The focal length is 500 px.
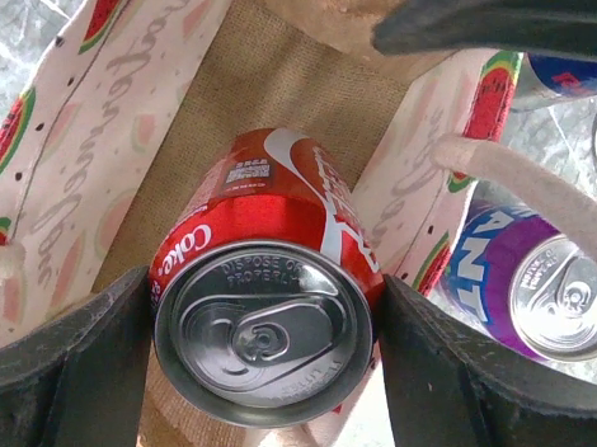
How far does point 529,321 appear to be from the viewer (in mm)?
203

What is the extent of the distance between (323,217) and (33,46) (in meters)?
0.251

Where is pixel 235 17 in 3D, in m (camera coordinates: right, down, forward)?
(-0.036, -0.117, 0.279)

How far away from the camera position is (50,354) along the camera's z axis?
0.266ft

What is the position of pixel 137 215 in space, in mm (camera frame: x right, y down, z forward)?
(-96, -5, 293)

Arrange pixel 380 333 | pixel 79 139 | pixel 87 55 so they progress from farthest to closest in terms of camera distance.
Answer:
pixel 79 139, pixel 87 55, pixel 380 333

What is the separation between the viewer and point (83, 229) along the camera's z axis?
24.5 cm

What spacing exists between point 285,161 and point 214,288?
2.12 inches

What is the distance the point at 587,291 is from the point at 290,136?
0.132 meters

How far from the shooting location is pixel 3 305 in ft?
0.586

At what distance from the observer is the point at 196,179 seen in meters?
0.293

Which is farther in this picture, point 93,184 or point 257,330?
point 93,184

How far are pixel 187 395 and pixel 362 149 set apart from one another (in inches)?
7.80

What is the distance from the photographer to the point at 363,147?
29.2 centimetres

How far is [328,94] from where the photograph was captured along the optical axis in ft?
0.950

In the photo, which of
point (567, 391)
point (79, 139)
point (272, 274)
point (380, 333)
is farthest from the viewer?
point (79, 139)

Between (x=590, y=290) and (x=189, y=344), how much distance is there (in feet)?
0.533

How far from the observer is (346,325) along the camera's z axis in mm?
121

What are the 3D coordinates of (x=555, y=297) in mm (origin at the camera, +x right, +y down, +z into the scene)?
(102, 29, 201)

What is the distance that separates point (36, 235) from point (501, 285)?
18.8cm

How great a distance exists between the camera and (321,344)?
12.3 cm

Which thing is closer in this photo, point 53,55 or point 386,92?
point 53,55

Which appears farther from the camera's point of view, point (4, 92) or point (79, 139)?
point (4, 92)
